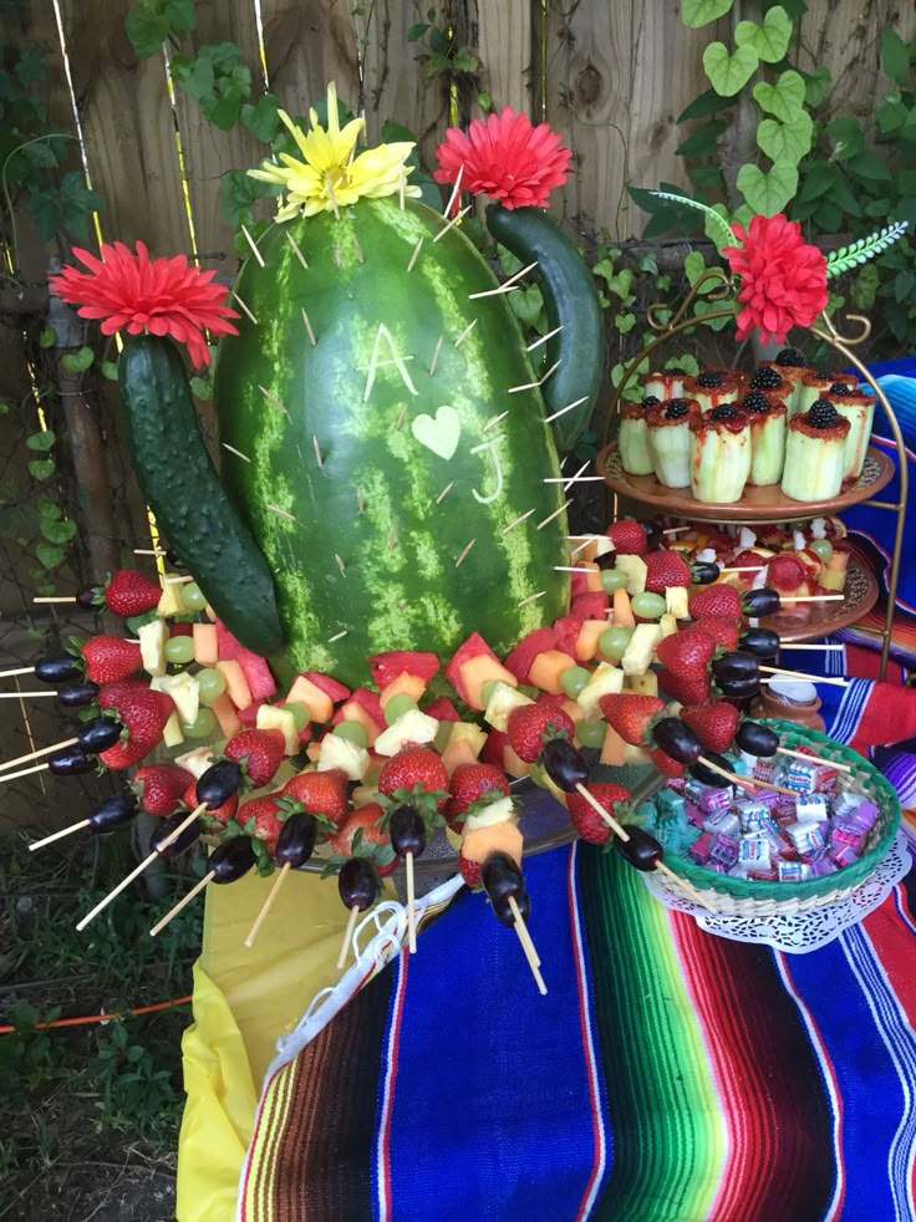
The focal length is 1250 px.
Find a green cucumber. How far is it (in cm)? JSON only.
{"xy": [193, 492], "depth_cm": 73.6}
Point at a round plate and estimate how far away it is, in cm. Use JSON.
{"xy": [751, 499], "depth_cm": 115.2}
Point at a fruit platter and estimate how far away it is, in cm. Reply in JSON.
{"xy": [411, 548], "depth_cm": 78.3}
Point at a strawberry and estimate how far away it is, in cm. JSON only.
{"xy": [136, 722], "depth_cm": 77.6}
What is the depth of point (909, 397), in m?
1.336
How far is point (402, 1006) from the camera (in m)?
0.891
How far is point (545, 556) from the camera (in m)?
0.847
